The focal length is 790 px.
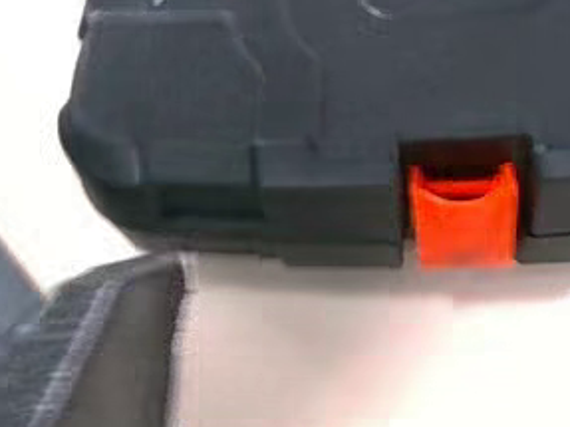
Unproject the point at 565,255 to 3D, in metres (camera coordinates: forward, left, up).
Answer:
(0.213, -0.079, -0.012)

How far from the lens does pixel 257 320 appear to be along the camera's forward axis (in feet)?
0.791

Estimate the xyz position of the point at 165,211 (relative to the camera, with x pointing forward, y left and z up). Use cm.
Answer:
(22.0, 3.2, 0.0)

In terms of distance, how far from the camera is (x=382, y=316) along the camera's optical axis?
9.17 inches

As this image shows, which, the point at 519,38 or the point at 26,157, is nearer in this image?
the point at 519,38

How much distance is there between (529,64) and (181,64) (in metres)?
0.095

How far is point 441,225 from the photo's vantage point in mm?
201

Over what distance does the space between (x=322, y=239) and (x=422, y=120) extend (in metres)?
0.043

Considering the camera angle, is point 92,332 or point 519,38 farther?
point 519,38

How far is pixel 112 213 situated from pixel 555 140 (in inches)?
4.81

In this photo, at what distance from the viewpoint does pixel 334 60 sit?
216mm

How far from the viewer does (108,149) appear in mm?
218

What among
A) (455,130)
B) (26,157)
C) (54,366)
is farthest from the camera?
(26,157)

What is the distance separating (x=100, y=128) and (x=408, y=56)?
0.085 metres

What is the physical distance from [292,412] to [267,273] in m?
0.046

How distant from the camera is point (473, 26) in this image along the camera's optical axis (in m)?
0.214

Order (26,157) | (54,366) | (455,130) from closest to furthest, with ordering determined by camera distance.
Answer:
(54,366), (455,130), (26,157)

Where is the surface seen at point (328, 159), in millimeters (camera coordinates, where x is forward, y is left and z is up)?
(200, -11, 14)

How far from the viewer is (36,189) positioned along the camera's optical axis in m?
0.285

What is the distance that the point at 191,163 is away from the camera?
210 millimetres

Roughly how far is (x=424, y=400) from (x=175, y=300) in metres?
0.135

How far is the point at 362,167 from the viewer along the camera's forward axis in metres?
0.197
